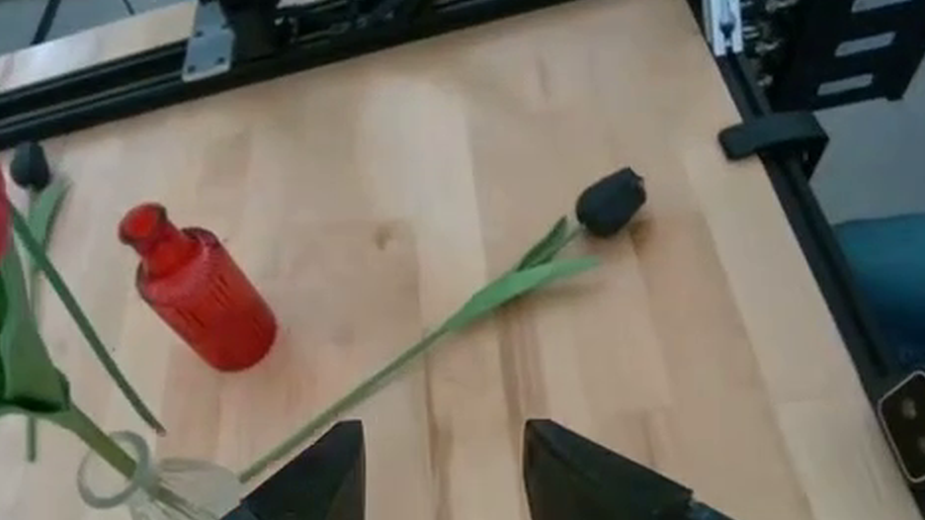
The near-black tulip seen at (611,200) is the target. How far do I shift sideways and vertically to align? (Unit: inches) No need to be exact. Answer: right by 5 inches and up by 0 inches
How far are the fingers' ends from the red vase seen at (198,289)? (Unit: inches) No need to be exact. Answer: roughly 12 inches
Moving forward 8 inches along where it's aimed, does the hand stay short of the near-black tulip seen at (611,200)? True or false? Answer: true
